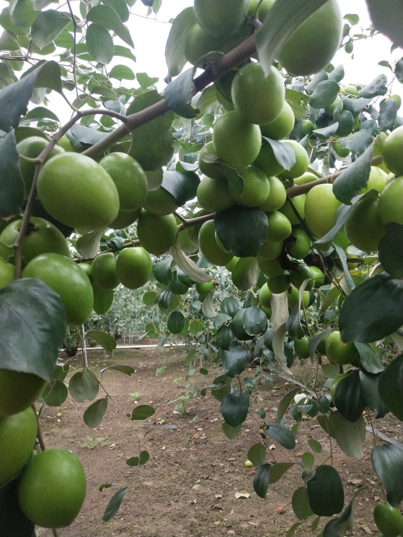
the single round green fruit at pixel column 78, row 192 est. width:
43 millimeters
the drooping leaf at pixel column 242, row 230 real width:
43 millimeters
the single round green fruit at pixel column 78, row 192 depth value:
320 millimeters
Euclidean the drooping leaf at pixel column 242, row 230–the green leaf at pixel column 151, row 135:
104 millimeters
